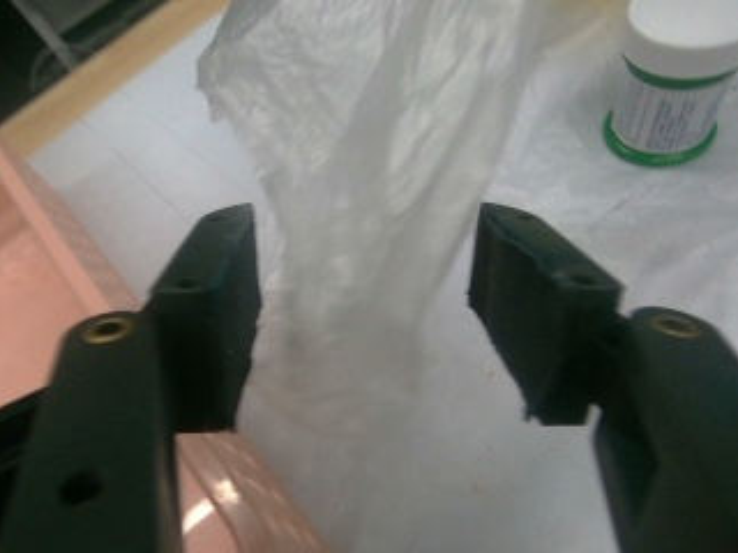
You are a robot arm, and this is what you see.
Query: which one is more distant the surface at (628, 464) or the surface at (404, 284)
Reply in plain English.
Result: As for the surface at (628, 464) and the surface at (404, 284), the farther away is the surface at (404, 284).
Query: Depth check: is the surface at (711, 402) in front of the surface at (457, 494) from the camera's point of view? (Y/N)
Result: Y.
Query: How far is the surface at (663, 61) from me, looking through this camera in cm? Reply in plain English.
Result: The camera sees the surface at (663, 61) at a depth of 16.3 centimeters.
